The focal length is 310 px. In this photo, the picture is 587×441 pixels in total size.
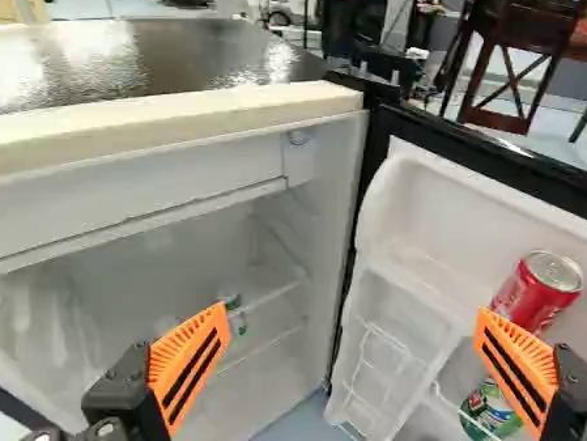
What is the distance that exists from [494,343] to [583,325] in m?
0.23

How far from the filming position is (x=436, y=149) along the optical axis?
1.024ft

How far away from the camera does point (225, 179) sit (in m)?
0.43

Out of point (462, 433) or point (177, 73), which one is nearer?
point (177, 73)

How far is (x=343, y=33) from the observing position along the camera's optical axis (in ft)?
8.32

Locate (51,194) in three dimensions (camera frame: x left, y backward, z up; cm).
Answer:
(21.6, -33.1, 2.2)

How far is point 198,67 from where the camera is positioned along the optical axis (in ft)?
1.25

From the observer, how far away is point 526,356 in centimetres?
11.4

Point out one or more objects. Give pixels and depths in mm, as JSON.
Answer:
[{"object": "green can", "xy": [492, 410], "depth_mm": 330}, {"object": "red can", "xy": [537, 289], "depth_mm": 235}, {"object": "fridge", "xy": [120, 212], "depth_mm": 386}]

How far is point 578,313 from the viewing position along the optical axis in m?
0.26

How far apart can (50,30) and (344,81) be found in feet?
1.26

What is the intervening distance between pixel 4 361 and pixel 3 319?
0.04 meters

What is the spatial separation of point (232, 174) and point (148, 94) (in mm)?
140

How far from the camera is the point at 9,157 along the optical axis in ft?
0.79

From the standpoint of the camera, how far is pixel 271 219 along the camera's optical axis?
2.392ft

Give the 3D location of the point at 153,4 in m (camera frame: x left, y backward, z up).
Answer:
(2.070, -5.461, 3.274)

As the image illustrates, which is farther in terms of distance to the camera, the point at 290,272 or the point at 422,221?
the point at 290,272

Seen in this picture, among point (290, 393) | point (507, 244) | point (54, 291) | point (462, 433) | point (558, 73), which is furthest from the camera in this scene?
point (558, 73)
